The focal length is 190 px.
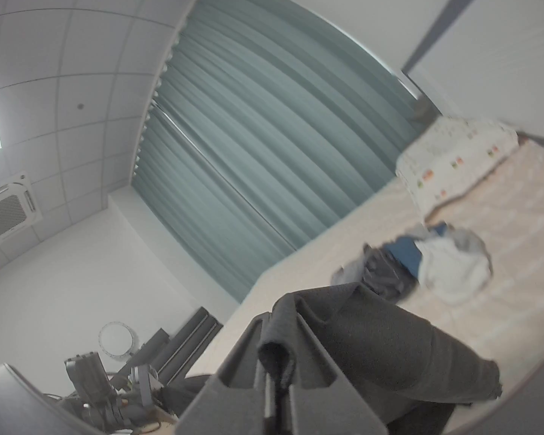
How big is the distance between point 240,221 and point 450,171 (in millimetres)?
1985

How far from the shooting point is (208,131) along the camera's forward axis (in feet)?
6.153

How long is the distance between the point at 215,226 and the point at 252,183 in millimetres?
859

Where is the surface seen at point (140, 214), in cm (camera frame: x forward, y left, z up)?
(282.8, 214.6, 3.8)

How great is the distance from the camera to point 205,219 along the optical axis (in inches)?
97.41

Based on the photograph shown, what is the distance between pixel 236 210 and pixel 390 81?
1885 mm

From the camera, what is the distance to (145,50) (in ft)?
4.575

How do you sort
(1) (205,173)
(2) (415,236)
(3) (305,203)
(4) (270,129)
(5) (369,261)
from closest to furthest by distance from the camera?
(2) (415,236), (5) (369,261), (4) (270,129), (3) (305,203), (1) (205,173)

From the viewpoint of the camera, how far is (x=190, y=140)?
2.018m

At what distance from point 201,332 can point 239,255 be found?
1.266 m

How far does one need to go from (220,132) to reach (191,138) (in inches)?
17.05

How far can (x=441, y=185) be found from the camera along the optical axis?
0.511 m

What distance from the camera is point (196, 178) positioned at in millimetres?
2225

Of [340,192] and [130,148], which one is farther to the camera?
[130,148]

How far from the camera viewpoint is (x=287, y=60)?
1.292m

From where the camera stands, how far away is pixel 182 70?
1.671 m

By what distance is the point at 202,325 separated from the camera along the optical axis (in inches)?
98.55

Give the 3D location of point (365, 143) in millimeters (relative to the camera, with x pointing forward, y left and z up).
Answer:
(1355, -719, 565)

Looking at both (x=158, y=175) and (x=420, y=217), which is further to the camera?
(x=158, y=175)

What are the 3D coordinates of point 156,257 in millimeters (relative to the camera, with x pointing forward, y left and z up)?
(2655, 1743, -611)

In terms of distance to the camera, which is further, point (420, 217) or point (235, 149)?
point (235, 149)

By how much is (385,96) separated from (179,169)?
2321 mm

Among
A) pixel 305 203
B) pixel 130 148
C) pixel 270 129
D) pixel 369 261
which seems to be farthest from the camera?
pixel 130 148
